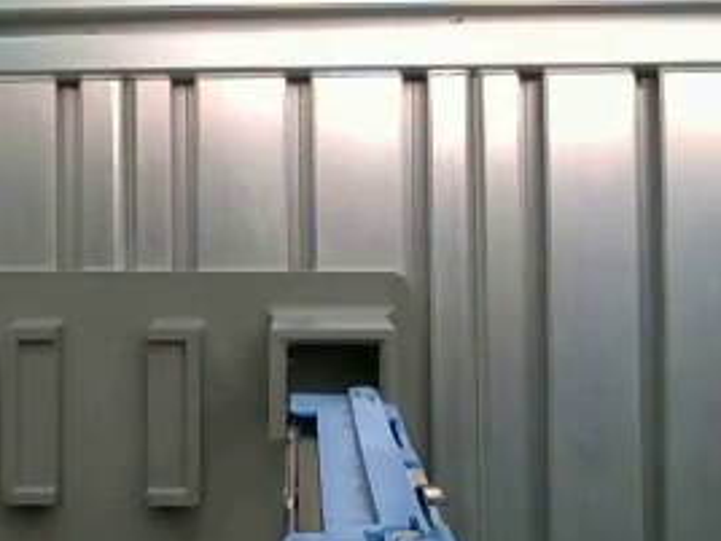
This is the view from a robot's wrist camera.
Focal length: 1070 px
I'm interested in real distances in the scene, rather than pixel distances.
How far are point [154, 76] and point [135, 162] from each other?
3.0 cm.
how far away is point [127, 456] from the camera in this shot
35.3 cm.
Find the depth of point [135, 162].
35.6 cm.
